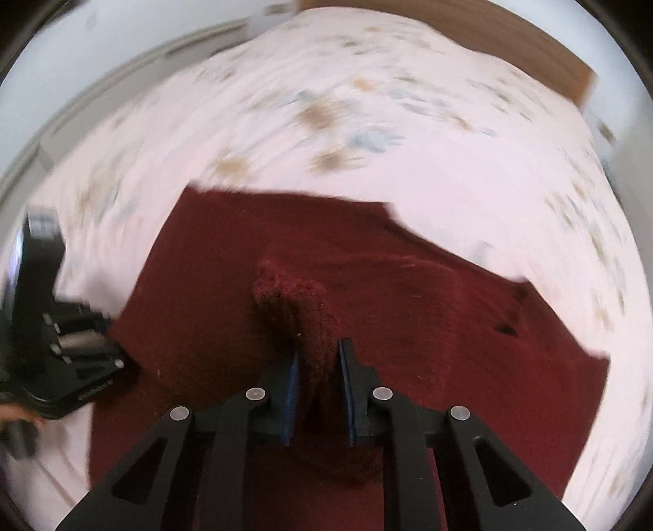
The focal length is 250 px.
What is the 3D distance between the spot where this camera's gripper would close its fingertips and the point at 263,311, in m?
0.043

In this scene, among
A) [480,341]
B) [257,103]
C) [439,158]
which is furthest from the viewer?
[257,103]

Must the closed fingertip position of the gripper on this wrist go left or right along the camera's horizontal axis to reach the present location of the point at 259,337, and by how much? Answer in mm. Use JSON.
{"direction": "left", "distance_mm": 38}

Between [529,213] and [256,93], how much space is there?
0.494 metres

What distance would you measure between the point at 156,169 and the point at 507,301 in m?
0.430

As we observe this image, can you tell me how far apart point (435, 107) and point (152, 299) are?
54.1cm

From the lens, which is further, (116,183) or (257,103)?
(257,103)

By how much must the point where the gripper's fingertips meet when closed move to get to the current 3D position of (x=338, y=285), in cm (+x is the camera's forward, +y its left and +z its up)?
(1.9, -0.9, 3.3)

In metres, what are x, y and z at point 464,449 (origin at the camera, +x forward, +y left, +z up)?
(0.047, -0.037, -0.044)

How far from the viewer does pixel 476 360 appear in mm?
162

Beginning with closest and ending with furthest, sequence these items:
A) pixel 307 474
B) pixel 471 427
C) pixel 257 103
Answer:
pixel 471 427 < pixel 307 474 < pixel 257 103

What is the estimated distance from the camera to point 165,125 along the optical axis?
32.0cm

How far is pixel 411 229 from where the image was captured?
0.221m

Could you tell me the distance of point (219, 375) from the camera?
132 millimetres

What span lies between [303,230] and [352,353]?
0.415 ft

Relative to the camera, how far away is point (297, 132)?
0.958 ft

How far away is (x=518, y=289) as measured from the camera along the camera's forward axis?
0.621 ft

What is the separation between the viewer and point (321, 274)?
15.4 centimetres

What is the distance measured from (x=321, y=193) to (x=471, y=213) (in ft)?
0.547

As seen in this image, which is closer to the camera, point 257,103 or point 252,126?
point 252,126

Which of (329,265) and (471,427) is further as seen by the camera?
(329,265)

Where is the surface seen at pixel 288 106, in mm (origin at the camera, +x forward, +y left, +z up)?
(332, 53, 276)

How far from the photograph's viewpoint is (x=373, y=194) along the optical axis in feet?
0.784

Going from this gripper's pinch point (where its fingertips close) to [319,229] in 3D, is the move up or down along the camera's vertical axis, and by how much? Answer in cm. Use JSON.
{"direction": "up", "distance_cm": 7.7}

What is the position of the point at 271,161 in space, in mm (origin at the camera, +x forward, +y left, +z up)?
(261, 57, 135)

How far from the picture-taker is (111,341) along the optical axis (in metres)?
0.142

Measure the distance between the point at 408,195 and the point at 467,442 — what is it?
23.9cm
